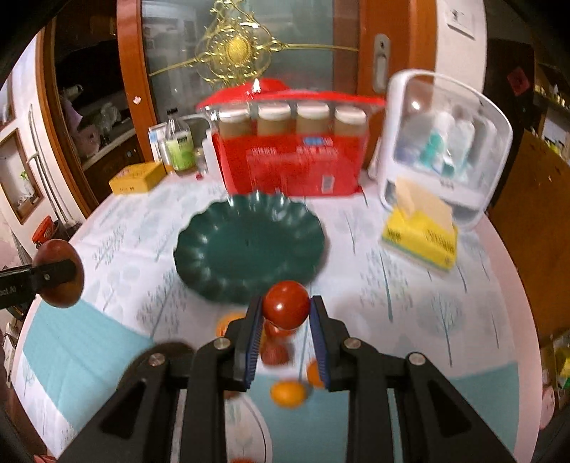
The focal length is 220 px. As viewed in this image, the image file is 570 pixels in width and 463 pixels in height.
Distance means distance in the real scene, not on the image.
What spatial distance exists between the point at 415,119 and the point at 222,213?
1.458ft

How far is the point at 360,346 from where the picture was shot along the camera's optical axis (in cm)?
7.2

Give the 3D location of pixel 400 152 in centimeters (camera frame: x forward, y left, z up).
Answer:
(33.5, -21.0, 16.9)

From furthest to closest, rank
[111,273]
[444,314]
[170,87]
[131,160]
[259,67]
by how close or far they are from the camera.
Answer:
1. [131,160]
2. [170,87]
3. [259,67]
4. [111,273]
5. [444,314]

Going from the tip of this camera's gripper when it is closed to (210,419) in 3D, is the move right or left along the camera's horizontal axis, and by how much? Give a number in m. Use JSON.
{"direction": "left", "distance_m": 0.021}

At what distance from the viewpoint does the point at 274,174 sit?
1.313 feet

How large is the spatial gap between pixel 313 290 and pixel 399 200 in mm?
207

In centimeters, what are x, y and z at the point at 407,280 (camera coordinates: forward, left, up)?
(30.1, -19.1, -5.5)

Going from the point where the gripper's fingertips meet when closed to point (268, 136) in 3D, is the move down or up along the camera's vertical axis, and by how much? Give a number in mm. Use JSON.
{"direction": "up", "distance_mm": 219}

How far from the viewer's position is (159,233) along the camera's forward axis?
0.39 metres

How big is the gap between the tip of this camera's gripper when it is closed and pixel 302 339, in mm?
147

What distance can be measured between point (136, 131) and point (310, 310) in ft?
2.75

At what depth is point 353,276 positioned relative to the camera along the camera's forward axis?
1.028 ft

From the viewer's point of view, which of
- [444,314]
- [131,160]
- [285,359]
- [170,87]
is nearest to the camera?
[285,359]

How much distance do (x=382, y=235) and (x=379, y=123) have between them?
1.021ft

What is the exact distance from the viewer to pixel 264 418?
184 millimetres

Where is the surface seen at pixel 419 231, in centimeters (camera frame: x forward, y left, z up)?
(29.5, -20.8, 2.1)

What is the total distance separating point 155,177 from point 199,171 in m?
0.14

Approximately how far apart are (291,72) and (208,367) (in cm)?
60.1

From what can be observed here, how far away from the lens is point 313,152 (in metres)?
0.36

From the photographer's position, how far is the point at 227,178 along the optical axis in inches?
16.55

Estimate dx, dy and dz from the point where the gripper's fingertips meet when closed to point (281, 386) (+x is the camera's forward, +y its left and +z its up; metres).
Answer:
(0.060, 0.005, -0.109)

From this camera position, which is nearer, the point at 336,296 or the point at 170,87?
the point at 336,296

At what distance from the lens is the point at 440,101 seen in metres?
0.29

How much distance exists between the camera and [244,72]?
42.3cm

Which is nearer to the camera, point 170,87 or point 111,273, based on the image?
point 111,273

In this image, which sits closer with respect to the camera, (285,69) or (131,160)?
(285,69)
